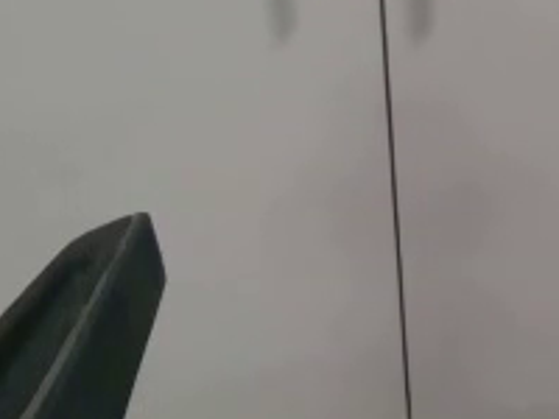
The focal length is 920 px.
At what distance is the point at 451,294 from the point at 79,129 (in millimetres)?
279

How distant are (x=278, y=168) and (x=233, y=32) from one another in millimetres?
98

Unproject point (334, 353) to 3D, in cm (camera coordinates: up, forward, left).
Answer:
(-11.3, 70.9, -4.3)

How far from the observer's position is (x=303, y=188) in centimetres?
62.6

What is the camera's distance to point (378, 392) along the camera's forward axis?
0.725 meters

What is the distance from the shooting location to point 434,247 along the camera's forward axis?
636 mm

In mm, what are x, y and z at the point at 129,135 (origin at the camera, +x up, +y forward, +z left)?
(47, 627, 96)

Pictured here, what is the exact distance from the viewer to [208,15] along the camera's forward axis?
0.569 m

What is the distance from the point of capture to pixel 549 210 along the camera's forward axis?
1.975ft

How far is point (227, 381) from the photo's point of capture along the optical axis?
74.2 cm

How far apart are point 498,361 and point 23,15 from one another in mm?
409

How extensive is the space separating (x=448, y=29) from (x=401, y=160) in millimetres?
97

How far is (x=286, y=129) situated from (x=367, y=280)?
0.132 m

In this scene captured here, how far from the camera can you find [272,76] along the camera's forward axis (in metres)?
0.584

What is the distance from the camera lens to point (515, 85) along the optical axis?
1.825ft

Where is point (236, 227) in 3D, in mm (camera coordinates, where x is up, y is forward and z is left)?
(-14, 654, 29)

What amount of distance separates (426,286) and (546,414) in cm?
16.5

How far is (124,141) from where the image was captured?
629 mm
